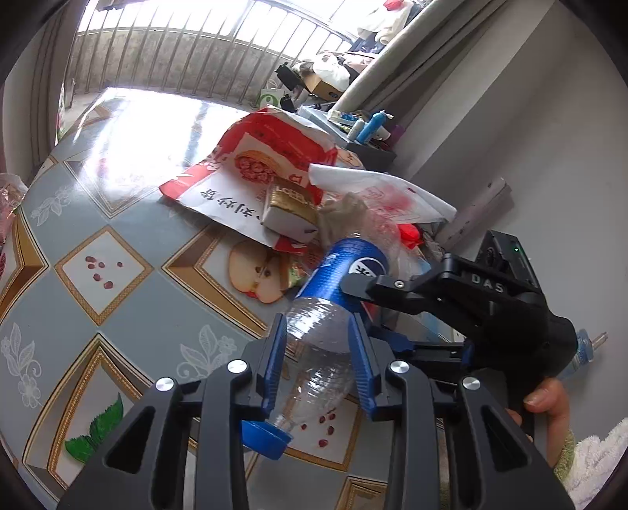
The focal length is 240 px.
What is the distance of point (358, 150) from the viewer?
1007 mm

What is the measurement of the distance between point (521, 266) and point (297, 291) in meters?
0.20

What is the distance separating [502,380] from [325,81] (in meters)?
1.68

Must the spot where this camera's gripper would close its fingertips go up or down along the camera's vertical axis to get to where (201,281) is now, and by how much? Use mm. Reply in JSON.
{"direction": "up", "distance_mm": 23}

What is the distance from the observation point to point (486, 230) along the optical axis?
1.46 meters

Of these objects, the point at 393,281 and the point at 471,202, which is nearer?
the point at 393,281

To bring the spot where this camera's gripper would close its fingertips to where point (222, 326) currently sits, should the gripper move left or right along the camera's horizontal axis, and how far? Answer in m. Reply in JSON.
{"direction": "left", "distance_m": 0.070}

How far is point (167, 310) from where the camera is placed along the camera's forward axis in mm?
155

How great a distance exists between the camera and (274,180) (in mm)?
258

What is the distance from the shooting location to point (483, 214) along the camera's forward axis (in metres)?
1.35

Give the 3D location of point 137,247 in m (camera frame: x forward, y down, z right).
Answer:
(0.167, -0.016, -0.150)

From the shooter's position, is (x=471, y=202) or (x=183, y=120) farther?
(x=471, y=202)

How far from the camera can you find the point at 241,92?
169.6 centimetres

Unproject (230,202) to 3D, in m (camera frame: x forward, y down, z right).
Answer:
(0.243, -0.069, -0.090)

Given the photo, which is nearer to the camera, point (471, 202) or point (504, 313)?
point (504, 313)

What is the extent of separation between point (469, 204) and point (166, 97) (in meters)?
1.88

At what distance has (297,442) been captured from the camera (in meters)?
0.14

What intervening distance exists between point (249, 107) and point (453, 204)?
191.2 centimetres

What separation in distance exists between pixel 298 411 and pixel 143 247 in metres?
0.18

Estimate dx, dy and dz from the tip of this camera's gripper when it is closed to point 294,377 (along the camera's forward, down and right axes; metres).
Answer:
(0.045, 0.052, -0.015)

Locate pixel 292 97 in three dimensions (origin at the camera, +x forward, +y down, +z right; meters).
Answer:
(1.476, -1.245, -0.161)

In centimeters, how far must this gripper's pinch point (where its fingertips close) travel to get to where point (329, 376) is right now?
3.3

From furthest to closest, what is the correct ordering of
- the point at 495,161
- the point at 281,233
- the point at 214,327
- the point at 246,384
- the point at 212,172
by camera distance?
the point at 495,161 > the point at 212,172 > the point at 281,233 > the point at 214,327 > the point at 246,384

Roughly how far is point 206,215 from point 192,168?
92mm

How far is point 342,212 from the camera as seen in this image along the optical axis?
243mm

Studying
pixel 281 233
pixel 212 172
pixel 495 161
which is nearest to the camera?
pixel 281 233

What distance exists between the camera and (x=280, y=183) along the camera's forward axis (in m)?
0.26
